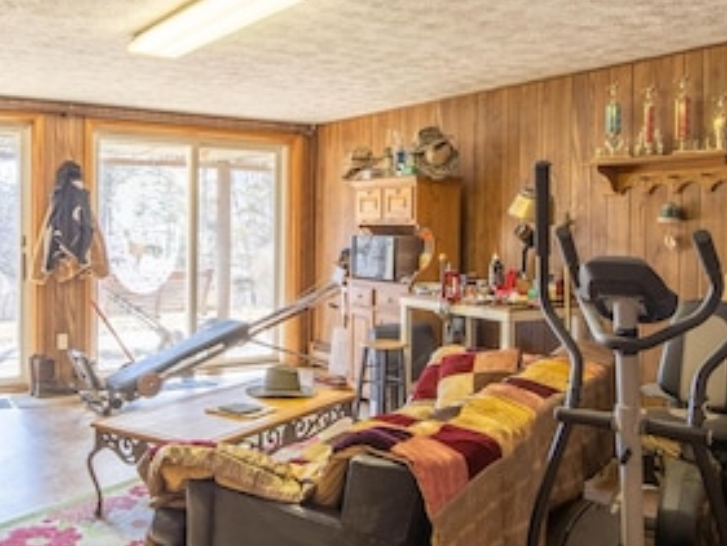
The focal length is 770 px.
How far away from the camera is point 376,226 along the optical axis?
20.7 feet

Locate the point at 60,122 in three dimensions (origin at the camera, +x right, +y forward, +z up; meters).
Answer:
(-2.49, 6.03, 1.23)

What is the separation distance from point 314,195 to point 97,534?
4702 mm

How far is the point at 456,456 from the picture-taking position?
2300 millimetres

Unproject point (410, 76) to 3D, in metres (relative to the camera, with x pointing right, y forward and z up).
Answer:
(0.29, 5.19, 1.33)

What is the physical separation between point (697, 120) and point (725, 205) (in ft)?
1.64

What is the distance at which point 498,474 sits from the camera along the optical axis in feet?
8.58

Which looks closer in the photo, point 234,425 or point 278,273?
point 234,425

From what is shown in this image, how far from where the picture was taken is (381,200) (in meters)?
6.17

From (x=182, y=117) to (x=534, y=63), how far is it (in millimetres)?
3240

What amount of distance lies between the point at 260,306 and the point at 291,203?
1.06 m

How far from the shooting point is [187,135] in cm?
681

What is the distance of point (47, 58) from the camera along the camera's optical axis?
4400mm

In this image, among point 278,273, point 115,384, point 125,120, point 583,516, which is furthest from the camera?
point 278,273

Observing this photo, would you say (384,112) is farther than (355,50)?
Yes

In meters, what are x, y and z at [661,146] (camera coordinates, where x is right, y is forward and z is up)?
(1.67, 4.59, 0.73)

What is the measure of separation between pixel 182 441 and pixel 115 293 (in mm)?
3621

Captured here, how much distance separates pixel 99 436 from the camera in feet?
11.3

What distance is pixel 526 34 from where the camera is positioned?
13.4 feet

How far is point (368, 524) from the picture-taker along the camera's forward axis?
214cm

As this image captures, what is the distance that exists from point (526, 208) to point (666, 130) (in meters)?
0.93

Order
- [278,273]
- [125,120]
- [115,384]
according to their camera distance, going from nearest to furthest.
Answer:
[115,384]
[125,120]
[278,273]

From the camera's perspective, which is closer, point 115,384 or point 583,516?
point 583,516
